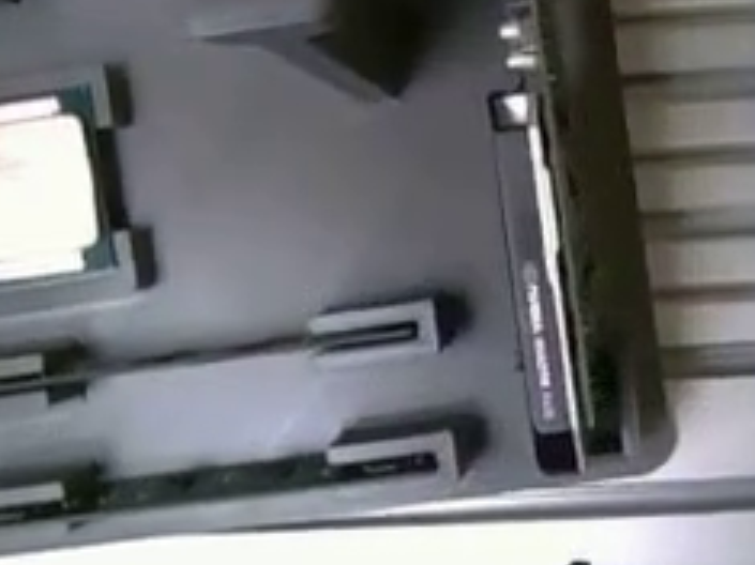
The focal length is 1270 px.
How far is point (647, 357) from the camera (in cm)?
35.5
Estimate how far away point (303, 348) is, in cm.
35.1
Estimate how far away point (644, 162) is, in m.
0.363
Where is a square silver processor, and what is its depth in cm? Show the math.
Position in the image: (17, 162)
Edge pixels: (10, 105), (35, 277)
Apparent size = sqrt((35 - 10)^2 + (277 - 105)^2) = 174 px
True size: about 4.8 cm
Distance from the camera = focal length * true size / apparent size = 1270 * 4.8 / 174 = 35.0 cm
